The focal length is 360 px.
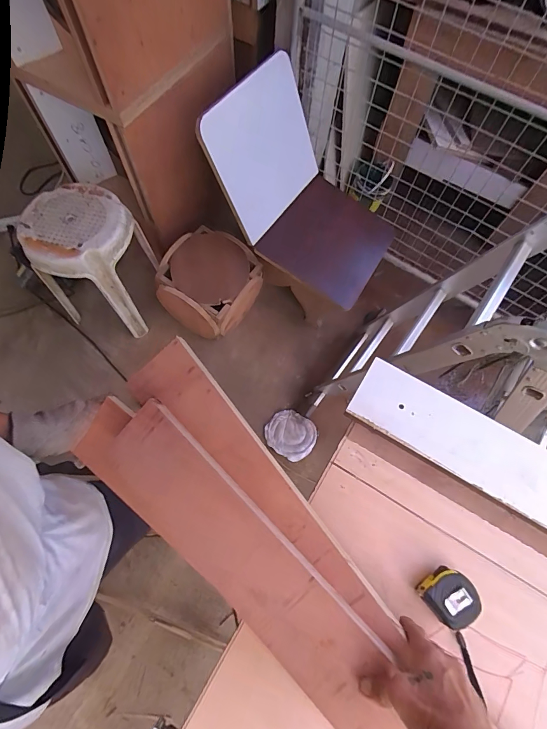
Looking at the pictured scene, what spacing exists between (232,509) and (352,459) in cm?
21.4

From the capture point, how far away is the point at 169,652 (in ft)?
3.772

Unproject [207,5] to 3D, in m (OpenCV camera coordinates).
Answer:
(-0.211, -1.141, 1.157)

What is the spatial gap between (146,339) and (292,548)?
1.221 m

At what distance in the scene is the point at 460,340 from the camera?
0.726 metres

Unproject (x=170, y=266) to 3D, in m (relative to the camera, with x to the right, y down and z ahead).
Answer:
(-0.377, -0.358, 1.329)

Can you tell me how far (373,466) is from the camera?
1.875ft

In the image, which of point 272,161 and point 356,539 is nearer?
point 356,539

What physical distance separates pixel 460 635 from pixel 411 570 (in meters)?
0.088

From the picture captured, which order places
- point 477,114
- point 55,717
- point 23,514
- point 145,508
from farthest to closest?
point 55,717 → point 477,114 → point 145,508 → point 23,514

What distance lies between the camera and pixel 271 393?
153.2 centimetres

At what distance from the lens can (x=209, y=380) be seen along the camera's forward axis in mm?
496

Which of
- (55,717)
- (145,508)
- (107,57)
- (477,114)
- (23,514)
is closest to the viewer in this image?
(23,514)

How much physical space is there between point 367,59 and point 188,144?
2.074 ft

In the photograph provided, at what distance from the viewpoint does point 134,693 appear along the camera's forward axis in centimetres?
112.4

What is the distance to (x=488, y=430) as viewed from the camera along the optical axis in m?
0.569

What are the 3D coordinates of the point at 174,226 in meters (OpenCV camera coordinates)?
(-0.381, -0.530, 1.403)

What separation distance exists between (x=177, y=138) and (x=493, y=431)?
132.0 cm

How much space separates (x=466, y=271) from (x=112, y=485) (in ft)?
3.200

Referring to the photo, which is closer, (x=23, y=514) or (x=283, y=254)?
(x=23, y=514)

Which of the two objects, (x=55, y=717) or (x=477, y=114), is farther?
(x=55, y=717)

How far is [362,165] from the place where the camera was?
141.5cm

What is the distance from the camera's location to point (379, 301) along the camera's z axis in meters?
1.662
